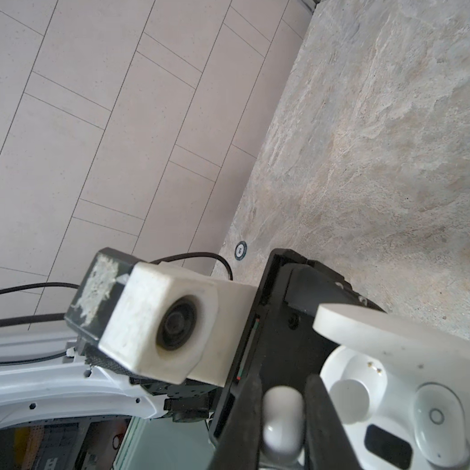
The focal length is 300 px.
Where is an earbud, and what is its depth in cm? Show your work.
Pixel: (438, 410)
Edges: (414, 430), (464, 420)
Apparent span = √((464 - 414)² + (430 - 420)²) = 51 px
Actual span ≈ 1.5 cm
Distance = focal length · actual span / apparent span = 300 · 1.5 / 51 = 8.8 cm
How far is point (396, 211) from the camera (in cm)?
40.9
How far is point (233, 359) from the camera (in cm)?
16.2
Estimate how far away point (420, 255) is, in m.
0.37
